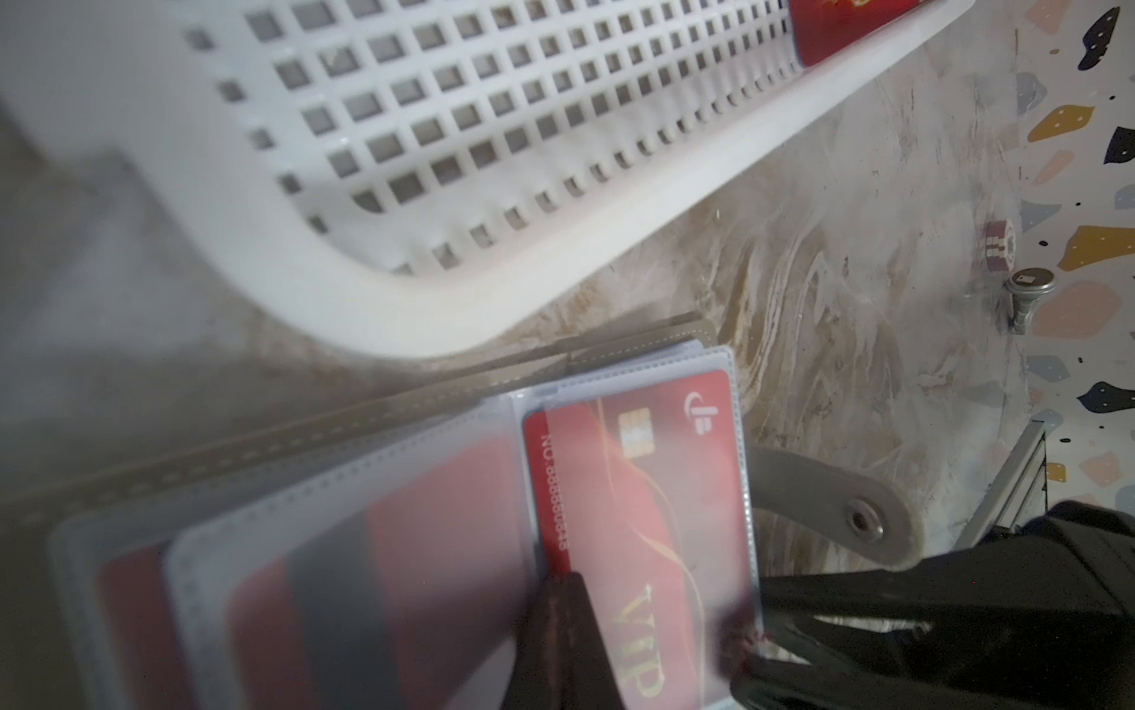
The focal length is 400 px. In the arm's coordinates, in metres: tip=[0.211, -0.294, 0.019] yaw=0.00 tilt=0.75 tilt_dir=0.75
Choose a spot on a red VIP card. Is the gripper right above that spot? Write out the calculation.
Red VIP card: pixel (632, 457)
Where the gripper would land: (544, 582)
Gap right in the picture: about 0.016 m
Gap up in the picture: about 0.031 m
Picture right, in the arm's axes = (cos(yaw), sin(yaw)) = (cos(0.00), sin(0.00)) = (1.000, 0.000)
Picture up, in the arm's axes = (-sin(yaw), cos(yaw)) = (0.000, 1.000)
Move = gap right * picture right + gap up * picture up = 0.016 * (1.000, 0.000) + 0.031 * (0.000, 1.000) = (0.016, 0.031) m
New position = tip + move = (0.211, -0.294) + (0.016, 0.031) = (0.227, -0.263) m
Distance to move = sqrt(0.016^2 + 0.031^2) = 0.035 m
Lined up (within 0.02 m)? 0.035 >= 0.02, so no
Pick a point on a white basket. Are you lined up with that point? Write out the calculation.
White basket: pixel (408, 161)
Where the gripper would land: (544, 582)
Gap right in the picture: about -0.034 m
Gap up in the picture: about 0.090 m
Picture right, in the arm's axes = (cos(yaw), sin(yaw)) = (cos(0.00), sin(0.00)) = (1.000, 0.000)
Picture up, in the arm's axes = (-sin(yaw), cos(yaw)) = (0.000, 1.000)
Move = gap right * picture right + gap up * picture up = -0.034 * (1.000, 0.000) + 0.090 * (0.000, 1.000) = (-0.034, 0.090) m
New position = tip + move = (0.211, -0.294) + (-0.034, 0.090) = (0.177, -0.204) m
Distance to move = sqrt((-0.034)^2 + 0.090^2) = 0.096 m
Lined up (within 0.02 m)? 0.096 >= 0.02, so no
